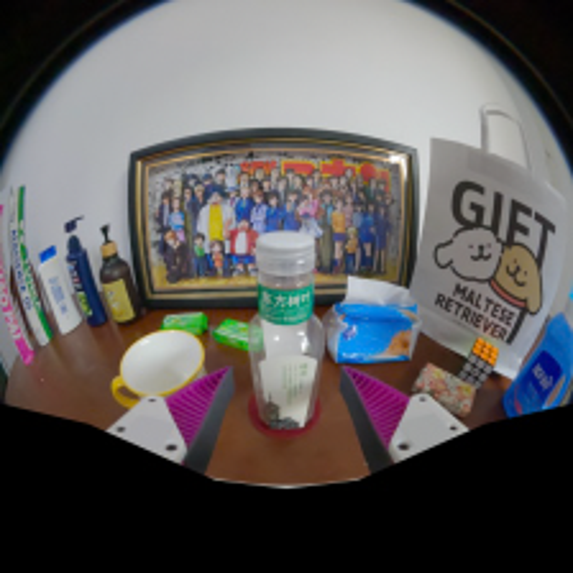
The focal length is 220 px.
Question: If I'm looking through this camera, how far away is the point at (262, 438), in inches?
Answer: 8.0

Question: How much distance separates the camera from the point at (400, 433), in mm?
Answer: 66

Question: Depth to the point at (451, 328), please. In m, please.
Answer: 0.303

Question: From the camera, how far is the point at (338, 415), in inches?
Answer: 9.0

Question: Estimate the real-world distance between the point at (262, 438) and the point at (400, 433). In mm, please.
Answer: 190

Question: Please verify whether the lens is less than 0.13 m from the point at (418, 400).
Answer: Yes.

